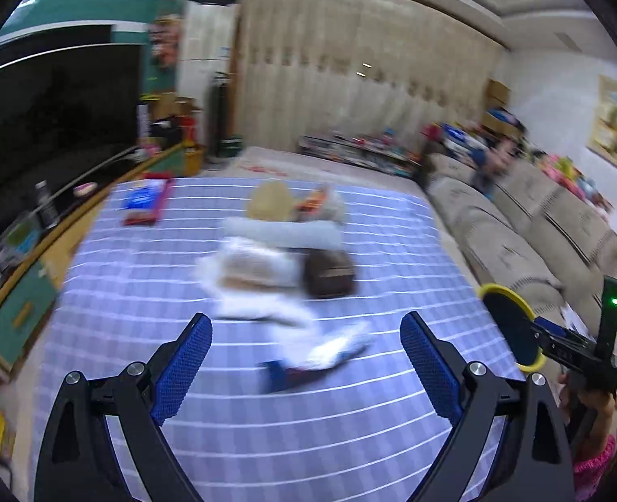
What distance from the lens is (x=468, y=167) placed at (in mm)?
1888

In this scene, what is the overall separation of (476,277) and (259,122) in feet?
8.565

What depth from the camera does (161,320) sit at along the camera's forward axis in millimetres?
223

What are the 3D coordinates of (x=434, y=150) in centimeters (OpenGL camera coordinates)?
(127.1, 99.9, -213.5)

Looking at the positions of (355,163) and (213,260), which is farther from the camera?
(355,163)

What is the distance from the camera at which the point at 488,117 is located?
1845 millimetres

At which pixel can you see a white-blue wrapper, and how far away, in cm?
(334, 352), 23.6 cm

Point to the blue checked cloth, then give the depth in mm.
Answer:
[232,421], 166 mm

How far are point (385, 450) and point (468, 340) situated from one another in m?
0.189

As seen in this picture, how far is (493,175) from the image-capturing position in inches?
71.98

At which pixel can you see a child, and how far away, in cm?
[493, 161], 181.7 cm

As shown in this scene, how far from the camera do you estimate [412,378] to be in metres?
0.221

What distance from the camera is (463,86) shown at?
2.001 metres

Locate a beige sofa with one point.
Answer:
[529,234]

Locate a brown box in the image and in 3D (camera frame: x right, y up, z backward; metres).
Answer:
(330, 275), at (0.026, -0.028, -0.291)

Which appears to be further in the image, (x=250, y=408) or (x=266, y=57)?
(x=266, y=57)

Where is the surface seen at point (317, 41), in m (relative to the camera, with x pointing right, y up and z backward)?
(0.105, 2.222, -1.969)

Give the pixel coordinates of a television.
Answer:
[53, 136]

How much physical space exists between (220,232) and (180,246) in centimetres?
6.3

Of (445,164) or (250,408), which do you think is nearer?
(250,408)

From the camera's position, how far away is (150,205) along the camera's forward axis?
33.8cm

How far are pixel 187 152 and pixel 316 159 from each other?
124.9 cm

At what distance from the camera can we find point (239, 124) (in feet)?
8.374
